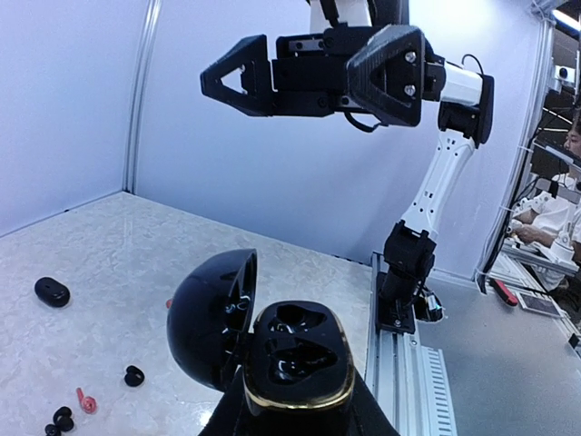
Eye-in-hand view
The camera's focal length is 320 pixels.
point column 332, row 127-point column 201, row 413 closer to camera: Point column 201, row 413.
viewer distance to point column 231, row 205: 0.84 meters.
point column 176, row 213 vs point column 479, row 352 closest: Point column 479, row 352.
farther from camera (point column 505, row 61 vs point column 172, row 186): Point column 172, row 186.
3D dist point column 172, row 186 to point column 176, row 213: 0.14 meters.
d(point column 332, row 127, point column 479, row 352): 0.57 meters.
